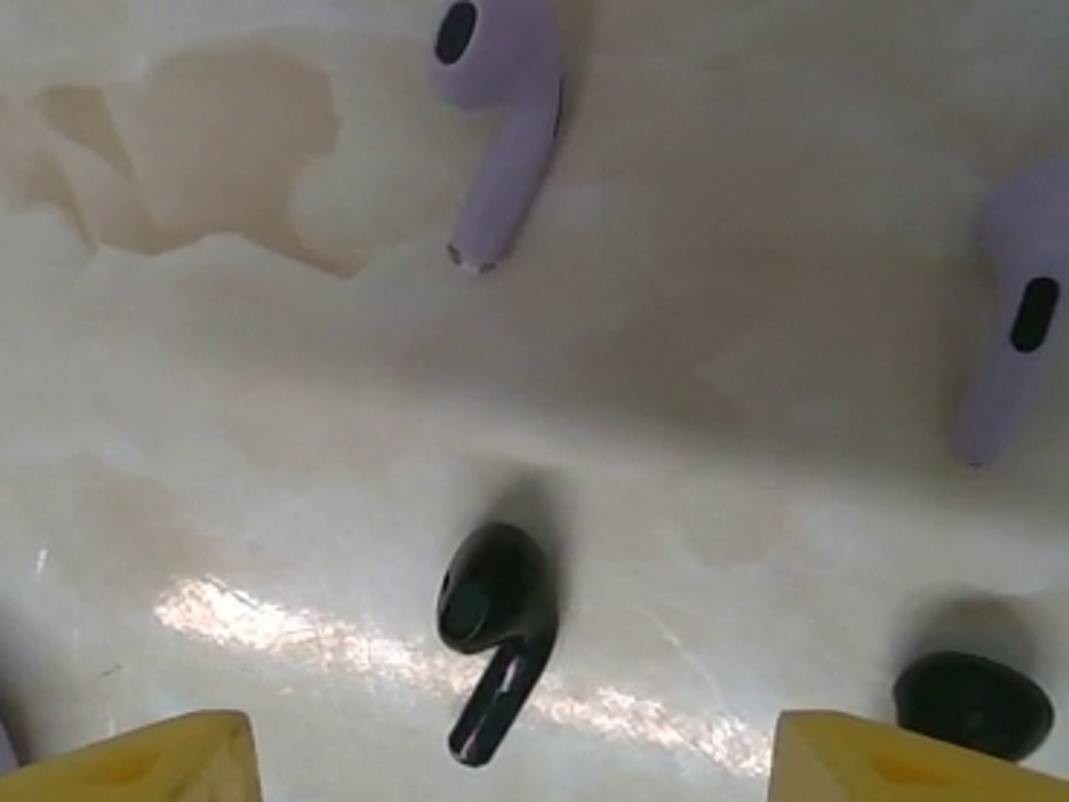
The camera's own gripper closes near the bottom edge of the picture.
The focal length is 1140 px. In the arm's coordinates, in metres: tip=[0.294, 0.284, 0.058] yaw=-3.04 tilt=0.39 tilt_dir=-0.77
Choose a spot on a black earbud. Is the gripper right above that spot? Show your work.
Black earbud: at (496, 600)
Going straight down, the gripper lands at: (610, 573)
Offset right in the picture ~ -0.011 m
Offset up in the picture ~ 0.000 m
Picture right, in the arm's axes = (cos(yaw), sin(yaw)) = (cos(-3.04), sin(-3.04)) = (-0.995, -0.101)
Picture up, in the arm's axes = (-sin(yaw), cos(yaw)) = (0.101, -0.995)
Move = offset right * picture right + offset up * picture up = -0.011 * (-0.995, -0.101) + 0.000 * (0.101, -0.995) = (0.011, 0.001) m
Goal = tip + move = (0.294, 0.284) + (0.011, 0.001) = (0.305, 0.285) m
Distance to move = sqrt(0.011**2 + 0.001**2) = 0.011 m
Lined up (within 0.02 m)? 0.011 < 0.02, so yes
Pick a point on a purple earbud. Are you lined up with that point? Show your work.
Purple earbud: at (496, 56)
Going straight down, the gripper lands at: (610, 573)
Offset right in the picture ~ -0.010 m
Offset up in the picture ~ 0.060 m
Picture right, in the arm's axes = (cos(yaw), sin(yaw)) = (cos(-3.04), sin(-3.04)) = (-0.995, -0.101)
Picture up, in the arm's axes = (-sin(yaw), cos(yaw)) = (0.101, -0.995)
Move = offset right * picture right + offset up * picture up = -0.010 * (-0.995, -0.101) + 0.060 * (0.101, -0.995) = (0.016, -0.059) m
Goal = tip + move = (0.294, 0.284) + (0.016, -0.059) = (0.310, 0.225) m
Distance to move = sqrt(0.016**2 + (-0.059)**2) = 0.061 m
Lined up (within 0.02 m)? 0.061 >= 0.02, so no
